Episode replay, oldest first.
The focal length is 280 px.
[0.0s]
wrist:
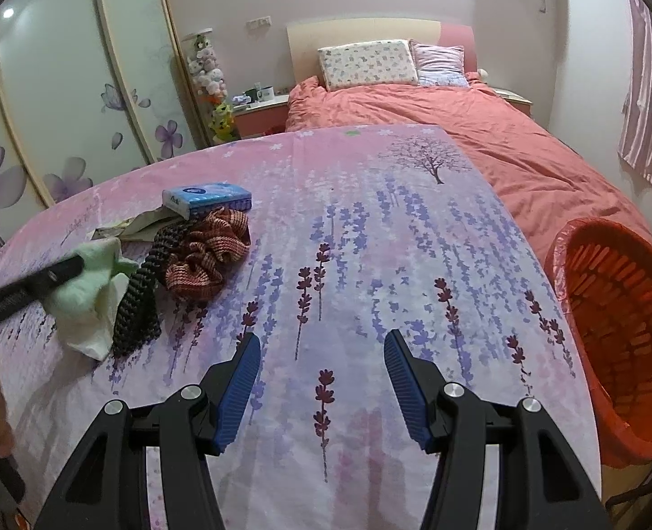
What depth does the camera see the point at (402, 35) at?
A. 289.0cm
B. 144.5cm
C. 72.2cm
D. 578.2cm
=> B
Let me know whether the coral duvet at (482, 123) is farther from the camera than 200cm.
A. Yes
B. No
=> B
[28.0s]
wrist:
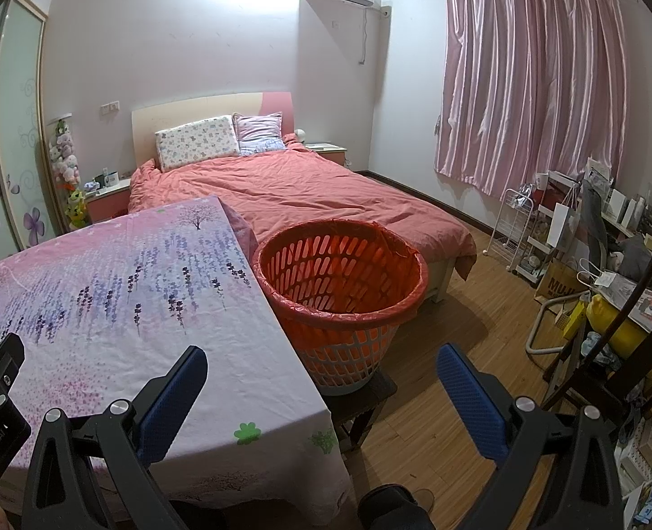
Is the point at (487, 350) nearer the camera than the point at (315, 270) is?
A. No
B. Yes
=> A
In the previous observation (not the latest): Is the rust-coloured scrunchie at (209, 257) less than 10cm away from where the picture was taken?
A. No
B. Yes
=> A
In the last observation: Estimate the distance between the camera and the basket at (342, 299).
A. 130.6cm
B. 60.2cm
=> B
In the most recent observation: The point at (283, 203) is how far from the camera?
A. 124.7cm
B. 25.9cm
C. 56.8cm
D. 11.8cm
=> A
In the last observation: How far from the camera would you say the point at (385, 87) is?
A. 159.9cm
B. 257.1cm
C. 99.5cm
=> B
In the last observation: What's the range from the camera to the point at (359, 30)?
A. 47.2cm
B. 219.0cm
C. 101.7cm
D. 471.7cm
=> B
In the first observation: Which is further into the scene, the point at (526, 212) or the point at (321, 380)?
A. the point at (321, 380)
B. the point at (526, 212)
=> B
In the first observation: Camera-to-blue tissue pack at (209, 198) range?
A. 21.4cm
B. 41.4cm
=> A
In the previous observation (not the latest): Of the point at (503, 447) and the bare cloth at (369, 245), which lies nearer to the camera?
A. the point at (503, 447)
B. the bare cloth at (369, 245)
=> A
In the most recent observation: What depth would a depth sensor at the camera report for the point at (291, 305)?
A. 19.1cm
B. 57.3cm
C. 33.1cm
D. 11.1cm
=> C
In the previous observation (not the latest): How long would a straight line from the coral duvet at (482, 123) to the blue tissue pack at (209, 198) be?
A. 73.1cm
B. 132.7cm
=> B
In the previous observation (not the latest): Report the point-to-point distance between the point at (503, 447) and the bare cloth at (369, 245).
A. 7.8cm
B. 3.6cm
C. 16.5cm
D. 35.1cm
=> C
